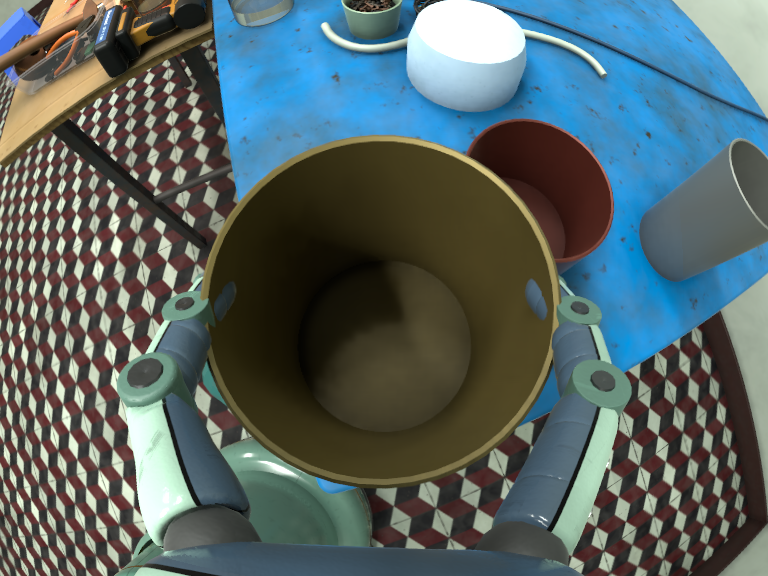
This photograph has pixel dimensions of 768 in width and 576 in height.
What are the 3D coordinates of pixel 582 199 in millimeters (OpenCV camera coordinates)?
(129, -57, 220)

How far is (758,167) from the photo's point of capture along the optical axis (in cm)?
16.0

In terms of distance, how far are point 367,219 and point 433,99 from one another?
20.5cm

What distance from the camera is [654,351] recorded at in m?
0.232

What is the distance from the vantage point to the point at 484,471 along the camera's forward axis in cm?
90.4

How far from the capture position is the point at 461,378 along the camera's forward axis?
159 mm

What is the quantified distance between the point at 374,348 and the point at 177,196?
123.2cm

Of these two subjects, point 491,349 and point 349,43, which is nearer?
point 491,349

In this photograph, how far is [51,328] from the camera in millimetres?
1028

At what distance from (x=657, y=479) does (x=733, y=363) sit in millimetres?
452

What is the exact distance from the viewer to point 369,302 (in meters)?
0.168

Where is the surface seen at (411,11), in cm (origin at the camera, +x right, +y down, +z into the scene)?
(2.8, -28.3, 31.8)

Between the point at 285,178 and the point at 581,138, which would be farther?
the point at 581,138

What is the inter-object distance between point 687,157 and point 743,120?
0.172 meters

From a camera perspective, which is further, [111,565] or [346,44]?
[111,565]

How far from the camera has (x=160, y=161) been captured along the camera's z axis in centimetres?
116.8

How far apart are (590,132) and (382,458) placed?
12.34 inches

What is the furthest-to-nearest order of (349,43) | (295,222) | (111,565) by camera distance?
(111,565) → (349,43) → (295,222)

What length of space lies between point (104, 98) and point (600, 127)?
195.0cm

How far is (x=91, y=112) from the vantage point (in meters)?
1.272

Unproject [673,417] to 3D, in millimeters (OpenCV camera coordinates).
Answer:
(908, 406, 906)

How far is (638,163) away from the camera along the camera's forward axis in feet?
0.884

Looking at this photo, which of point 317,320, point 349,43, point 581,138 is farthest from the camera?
point 349,43
